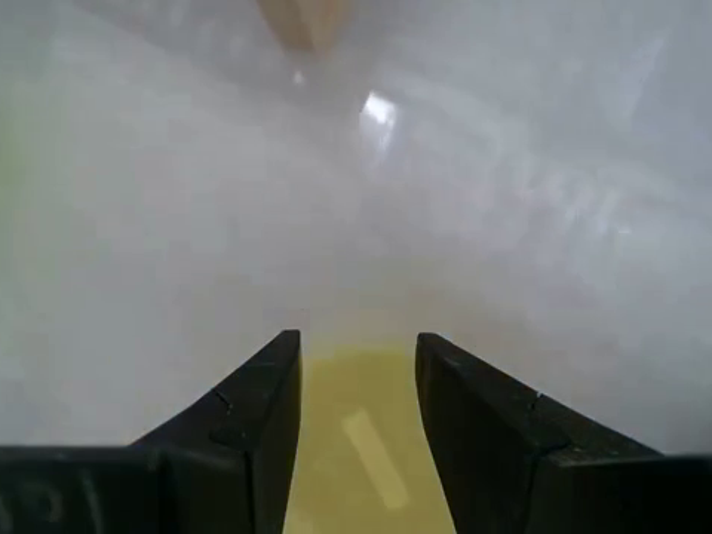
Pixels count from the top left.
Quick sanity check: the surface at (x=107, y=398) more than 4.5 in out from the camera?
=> Yes.
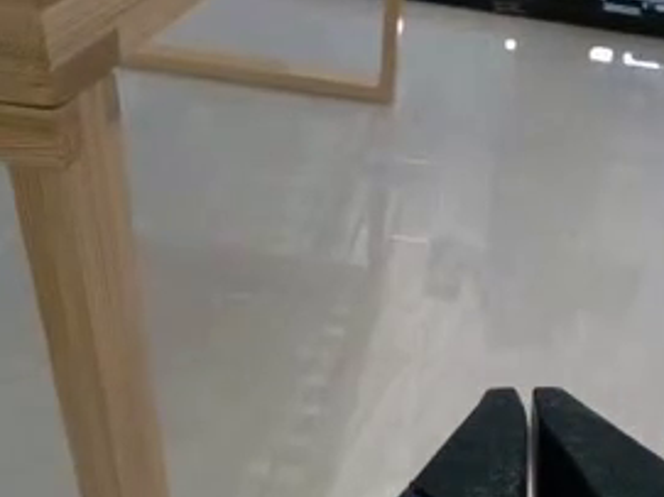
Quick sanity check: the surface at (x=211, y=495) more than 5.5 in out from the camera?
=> Yes.
